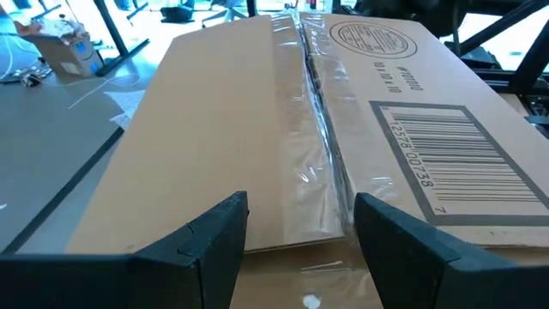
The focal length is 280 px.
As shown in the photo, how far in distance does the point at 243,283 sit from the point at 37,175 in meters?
2.14

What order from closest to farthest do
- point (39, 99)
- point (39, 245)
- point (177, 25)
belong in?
point (39, 245), point (39, 99), point (177, 25)

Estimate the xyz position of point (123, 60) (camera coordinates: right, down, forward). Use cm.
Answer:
(-148.7, -93.1, 265.9)

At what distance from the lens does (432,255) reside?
0.06 metres

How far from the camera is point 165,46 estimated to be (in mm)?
2831

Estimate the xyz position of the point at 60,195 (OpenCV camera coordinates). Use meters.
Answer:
(-1.225, 0.217, 1.554)

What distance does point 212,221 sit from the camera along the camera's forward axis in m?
0.08

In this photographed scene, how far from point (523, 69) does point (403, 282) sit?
761 mm

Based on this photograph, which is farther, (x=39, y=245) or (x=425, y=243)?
(x=39, y=245)

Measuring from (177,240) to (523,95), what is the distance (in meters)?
0.84

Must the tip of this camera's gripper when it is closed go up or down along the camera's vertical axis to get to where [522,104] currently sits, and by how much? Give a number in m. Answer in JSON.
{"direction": "up", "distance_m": 0.137}

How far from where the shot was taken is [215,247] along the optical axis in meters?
0.07

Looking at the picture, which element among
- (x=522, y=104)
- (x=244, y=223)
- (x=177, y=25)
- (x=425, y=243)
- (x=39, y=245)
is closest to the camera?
(x=425, y=243)

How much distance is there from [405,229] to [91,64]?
3.05 m

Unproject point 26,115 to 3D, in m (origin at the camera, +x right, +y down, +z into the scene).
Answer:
(-1.941, -0.321, 2.125)

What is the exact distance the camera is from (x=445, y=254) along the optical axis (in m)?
0.06

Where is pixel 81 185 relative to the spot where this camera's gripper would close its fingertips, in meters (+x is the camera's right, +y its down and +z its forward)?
(-1.139, 0.148, 1.482)

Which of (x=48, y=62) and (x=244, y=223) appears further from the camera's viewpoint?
(x=48, y=62)

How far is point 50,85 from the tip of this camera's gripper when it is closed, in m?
3.12

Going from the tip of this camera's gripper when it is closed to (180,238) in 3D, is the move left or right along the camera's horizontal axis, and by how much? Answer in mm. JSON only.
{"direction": "left", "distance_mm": 34}

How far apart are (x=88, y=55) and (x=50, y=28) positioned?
1.013ft

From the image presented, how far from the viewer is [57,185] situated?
1.60 meters

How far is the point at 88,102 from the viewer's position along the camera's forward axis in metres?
2.19

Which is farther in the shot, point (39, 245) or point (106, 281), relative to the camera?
point (39, 245)

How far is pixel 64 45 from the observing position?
7.417 ft

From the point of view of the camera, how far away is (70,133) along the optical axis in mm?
1931

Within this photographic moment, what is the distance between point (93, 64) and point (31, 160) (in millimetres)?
1121
